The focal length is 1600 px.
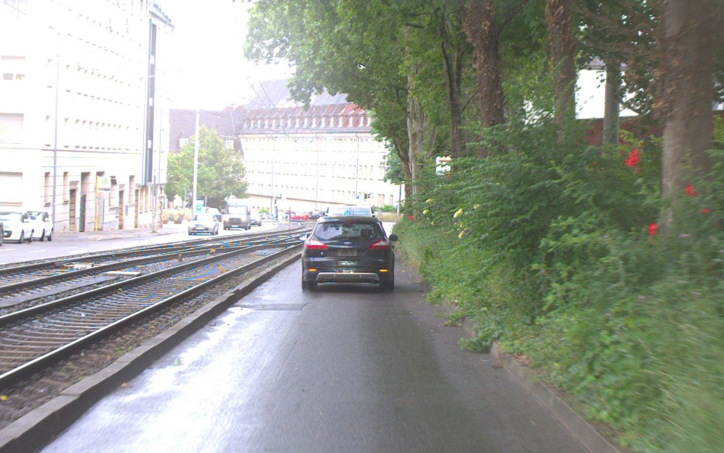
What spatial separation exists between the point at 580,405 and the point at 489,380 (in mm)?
3292

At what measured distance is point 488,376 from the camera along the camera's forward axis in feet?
49.8

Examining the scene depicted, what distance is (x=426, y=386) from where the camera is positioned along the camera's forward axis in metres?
14.1

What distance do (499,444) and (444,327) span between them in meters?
10.8

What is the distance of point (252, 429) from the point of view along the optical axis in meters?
11.3

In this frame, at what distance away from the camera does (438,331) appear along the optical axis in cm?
2004

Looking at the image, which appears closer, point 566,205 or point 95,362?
point 95,362

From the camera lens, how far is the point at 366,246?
30.1 metres

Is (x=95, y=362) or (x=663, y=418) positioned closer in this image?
(x=663, y=418)

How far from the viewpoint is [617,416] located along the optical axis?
34.6 feet

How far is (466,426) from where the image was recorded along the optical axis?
11542 mm

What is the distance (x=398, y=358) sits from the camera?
17150 millimetres

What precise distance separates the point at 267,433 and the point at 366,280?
65.0 ft

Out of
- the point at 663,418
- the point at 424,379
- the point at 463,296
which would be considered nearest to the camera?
the point at 663,418

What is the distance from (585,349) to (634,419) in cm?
269

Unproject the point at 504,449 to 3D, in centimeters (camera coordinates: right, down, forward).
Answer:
(94, 147, 1056)

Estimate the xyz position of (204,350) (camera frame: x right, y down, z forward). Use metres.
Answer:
(-1.74, 1.36, 17.59)

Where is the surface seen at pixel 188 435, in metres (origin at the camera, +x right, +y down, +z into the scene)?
(-1.21, 1.44, 11.06)

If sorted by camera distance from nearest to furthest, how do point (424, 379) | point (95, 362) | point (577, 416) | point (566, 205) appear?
point (577, 416) < point (424, 379) < point (95, 362) < point (566, 205)

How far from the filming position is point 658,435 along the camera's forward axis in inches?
386

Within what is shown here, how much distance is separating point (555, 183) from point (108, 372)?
260 inches

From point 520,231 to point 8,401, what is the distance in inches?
309

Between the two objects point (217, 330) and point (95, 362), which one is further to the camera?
point (217, 330)
